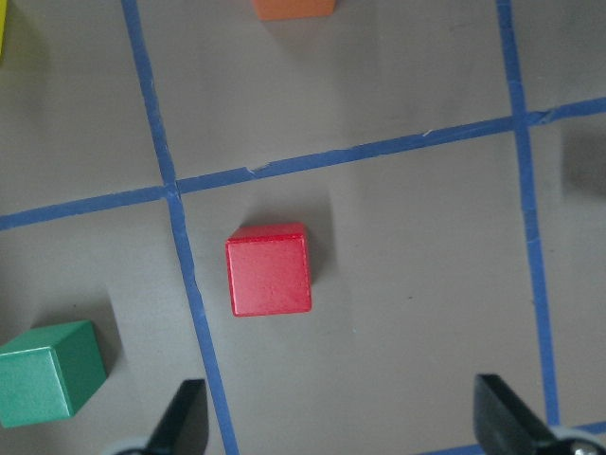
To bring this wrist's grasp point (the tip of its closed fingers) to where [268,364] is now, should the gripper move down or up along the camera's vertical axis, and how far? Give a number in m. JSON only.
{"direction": "down", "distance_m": 0.043}

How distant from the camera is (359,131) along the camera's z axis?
11.74 inches

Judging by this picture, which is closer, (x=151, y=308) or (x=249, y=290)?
(x=249, y=290)

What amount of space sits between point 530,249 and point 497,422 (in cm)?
21.5

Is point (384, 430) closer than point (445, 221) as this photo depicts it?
No

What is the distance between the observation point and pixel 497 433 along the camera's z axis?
12.7 centimetres

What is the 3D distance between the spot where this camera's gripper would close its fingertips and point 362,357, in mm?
171

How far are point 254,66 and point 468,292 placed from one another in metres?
0.22

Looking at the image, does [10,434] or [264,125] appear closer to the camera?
[264,125]

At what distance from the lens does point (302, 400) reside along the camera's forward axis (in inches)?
12.98

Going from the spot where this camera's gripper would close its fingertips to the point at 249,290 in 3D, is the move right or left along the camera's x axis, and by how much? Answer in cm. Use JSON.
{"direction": "left", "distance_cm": 4.5}

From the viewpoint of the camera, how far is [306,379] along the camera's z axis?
0.33 meters

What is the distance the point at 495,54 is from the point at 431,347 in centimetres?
20.7

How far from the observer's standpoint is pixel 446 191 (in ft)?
1.00

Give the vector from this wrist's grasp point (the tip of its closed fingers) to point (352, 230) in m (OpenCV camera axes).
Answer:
(0.022, -0.055, 0.149)

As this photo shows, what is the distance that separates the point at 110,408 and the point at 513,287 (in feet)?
1.02

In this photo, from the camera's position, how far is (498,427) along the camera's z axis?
0.13 m

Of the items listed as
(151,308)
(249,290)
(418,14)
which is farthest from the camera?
(151,308)

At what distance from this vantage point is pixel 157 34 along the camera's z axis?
28.9cm

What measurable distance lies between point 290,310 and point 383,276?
8.2 centimetres

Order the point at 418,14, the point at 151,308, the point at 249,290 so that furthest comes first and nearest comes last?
1. the point at 151,308
2. the point at 418,14
3. the point at 249,290

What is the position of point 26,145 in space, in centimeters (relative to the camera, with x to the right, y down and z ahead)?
(-19.1, -5.6, 30.1)

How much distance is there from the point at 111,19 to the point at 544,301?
0.36 metres

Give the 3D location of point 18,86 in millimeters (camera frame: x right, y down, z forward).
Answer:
(-193, -95, 295)

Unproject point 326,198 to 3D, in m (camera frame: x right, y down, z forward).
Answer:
(0.015, -0.020, 0.306)

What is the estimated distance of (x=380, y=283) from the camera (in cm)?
31.5

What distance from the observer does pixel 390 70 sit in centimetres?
29.2
